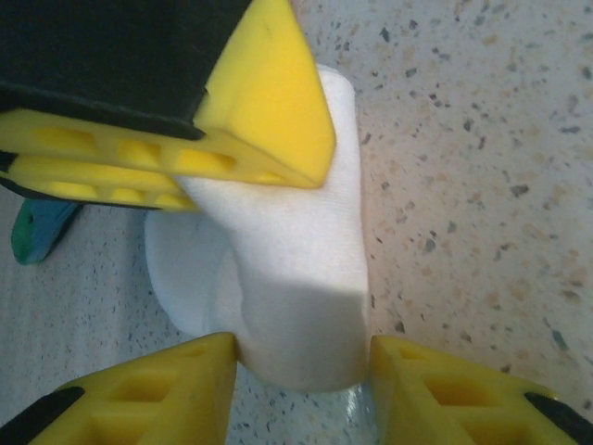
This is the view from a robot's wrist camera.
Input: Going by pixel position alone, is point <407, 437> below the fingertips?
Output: Yes.
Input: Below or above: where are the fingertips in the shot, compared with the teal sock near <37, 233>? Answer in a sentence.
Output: The fingertips appear below the teal sock near <37, 233> in the shot.
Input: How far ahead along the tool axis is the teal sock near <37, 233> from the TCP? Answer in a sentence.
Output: In the pointing direction, the distance still to close between the jaws and the teal sock near <37, 233> is 181 millimetres.
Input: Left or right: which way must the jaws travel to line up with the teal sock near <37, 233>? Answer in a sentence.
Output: Aligning the TCP with the teal sock near <37, 233> requires a shift to the left.
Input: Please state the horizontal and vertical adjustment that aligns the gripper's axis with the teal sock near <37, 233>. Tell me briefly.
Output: Move the gripper 214 millimetres left and 66 millimetres down.
